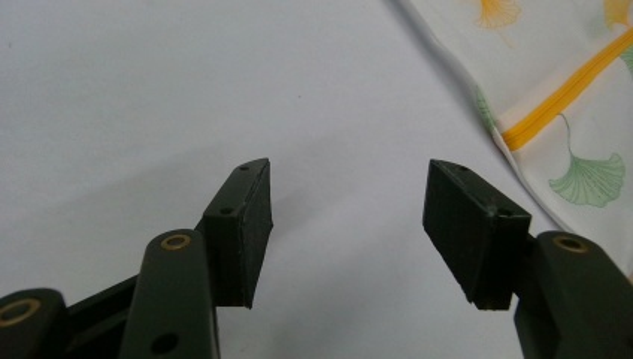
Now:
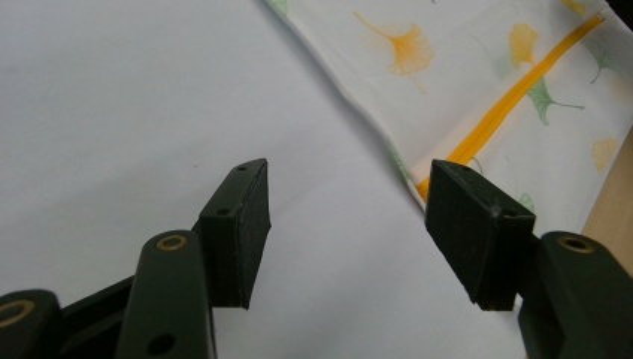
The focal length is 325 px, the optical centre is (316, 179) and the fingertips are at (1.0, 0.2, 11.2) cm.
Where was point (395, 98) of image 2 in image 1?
[482, 50]
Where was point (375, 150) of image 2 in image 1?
[459, 97]
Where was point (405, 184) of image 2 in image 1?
[489, 133]
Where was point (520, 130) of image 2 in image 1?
[610, 92]
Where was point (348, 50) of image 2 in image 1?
[436, 0]
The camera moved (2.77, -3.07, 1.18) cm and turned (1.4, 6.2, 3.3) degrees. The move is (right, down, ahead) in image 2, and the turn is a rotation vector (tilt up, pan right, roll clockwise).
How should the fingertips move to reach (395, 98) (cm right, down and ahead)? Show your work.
Same point in image 1: (482, 50)
Lens distortion: small
Without the rotation = (482, 50) rotated by (-1.4, -6.2, -3.3) degrees = (432, 57)
Parallax in y = 57 - 98 = -41 px
Pixels from centre = 57 - 179 = -122 px
Depth = (focal length * move down - pixels from centre * move ahead) / parallax = (325 * (-3.07) - (-122) * 1.18) / (-41) = (-997.75 - (-143.96)) / (-41) = -853.79 / (-41) = 20.8 cm
Right of the camera = (x - centre x) * depth / focal length = (395 - 316) * 20.8 / 325 = 5.1 cm
Down from the camera = (y - centre y) * depth / focal length = (98 - 179) * 20.8 / 325 = -5.2 cm
Offset = (right, down, depth) - fingertips = (5.1, -5.2, 20.8) - (1.0, 0.2, 11.2) = (4.1, -5.4, 9.6) cm
If I closed now, would that point be between the fingertips? no
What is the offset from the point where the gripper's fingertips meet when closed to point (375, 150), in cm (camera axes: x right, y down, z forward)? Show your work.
Same point in image 1: (459, 97)
Lens distortion: small
Without the rotation = (459, 97) rotated by (-1.4, -6.2, -3.3) degrees = (414, 102)
Parallax in y = 102 - 150 = -48 px
Pixels from centre = 102 - 179 = -77 px
Depth = (focal length * move down - pixels from centre * move ahead) / parallax = (325 * (-3.07) - (-77) * 1.18) / (-48) = (-997.75 - (-90.86)) / (-48) = -906.89 / (-48) = 18.9 cm
Right of the camera = (x - centre x) * depth / focal length = (375 - 316) * 18.9 / 325 = 3.4 cm
Down from the camera = (y - centre y) * depth / focal length = (150 - 179) * 18.9 / 325 = -1.7 cm
Offset = (right, down, depth) - fingertips = (3.4, -1.7, 18.9) - (1.0, 0.2, 11.2) = (2.4, -1.9, 7.7) cm
If I closed now, would that point be between the fingertips? no
